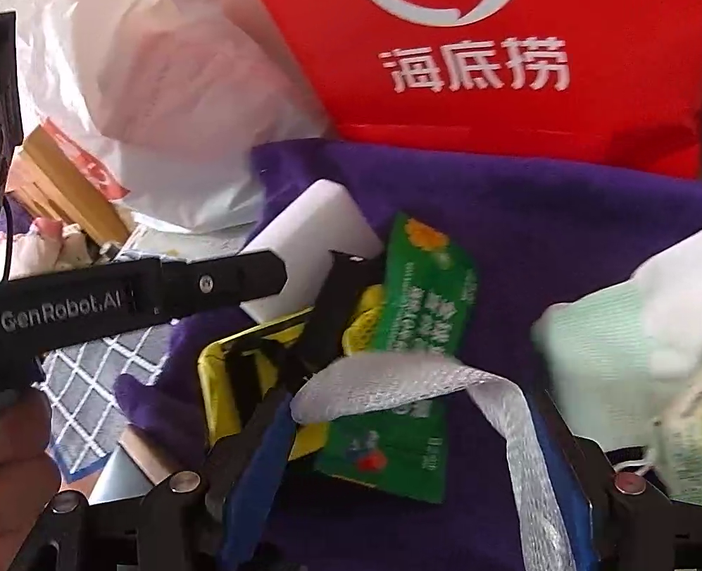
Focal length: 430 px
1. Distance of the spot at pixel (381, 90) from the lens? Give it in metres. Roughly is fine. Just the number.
0.23
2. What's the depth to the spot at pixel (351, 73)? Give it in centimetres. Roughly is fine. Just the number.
23
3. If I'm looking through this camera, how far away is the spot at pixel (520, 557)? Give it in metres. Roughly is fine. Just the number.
0.13
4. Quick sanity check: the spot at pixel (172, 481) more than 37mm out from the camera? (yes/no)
yes
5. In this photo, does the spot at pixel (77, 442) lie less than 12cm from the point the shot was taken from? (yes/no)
no
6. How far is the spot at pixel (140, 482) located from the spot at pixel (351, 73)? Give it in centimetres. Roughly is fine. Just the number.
24
